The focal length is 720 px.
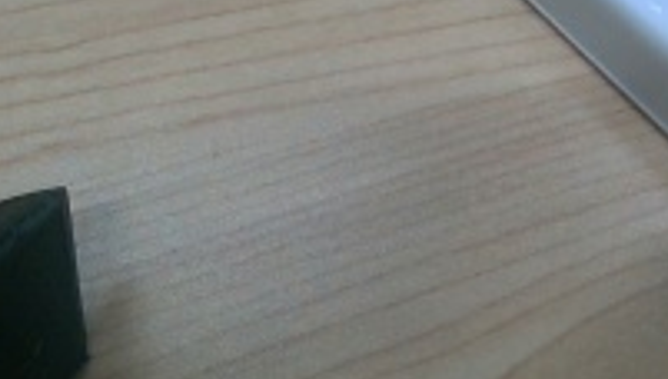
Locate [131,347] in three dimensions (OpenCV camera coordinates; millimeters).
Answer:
(-28, 22, 101)

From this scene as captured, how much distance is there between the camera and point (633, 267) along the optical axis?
105 millimetres

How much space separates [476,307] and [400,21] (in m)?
0.050

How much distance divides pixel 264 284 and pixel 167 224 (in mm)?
17

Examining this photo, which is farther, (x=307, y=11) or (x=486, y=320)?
(x=307, y=11)

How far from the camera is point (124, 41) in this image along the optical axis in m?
0.122

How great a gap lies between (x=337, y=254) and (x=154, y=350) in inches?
1.14

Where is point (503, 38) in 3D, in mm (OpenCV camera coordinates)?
(29, -26, 122)

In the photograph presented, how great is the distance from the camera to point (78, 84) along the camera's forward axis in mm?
119

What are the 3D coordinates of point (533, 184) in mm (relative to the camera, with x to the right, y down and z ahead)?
(31, -1, 110)

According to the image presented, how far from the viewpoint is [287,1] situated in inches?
4.91

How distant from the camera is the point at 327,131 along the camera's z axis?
11.4cm

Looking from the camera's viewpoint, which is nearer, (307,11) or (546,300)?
(546,300)

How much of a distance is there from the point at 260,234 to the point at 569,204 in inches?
1.85

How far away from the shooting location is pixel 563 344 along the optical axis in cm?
10.0

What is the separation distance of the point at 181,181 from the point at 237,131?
0.012 m

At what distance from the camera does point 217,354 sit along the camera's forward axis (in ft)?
0.330

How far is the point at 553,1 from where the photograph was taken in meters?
0.122

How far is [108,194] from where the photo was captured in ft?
0.363
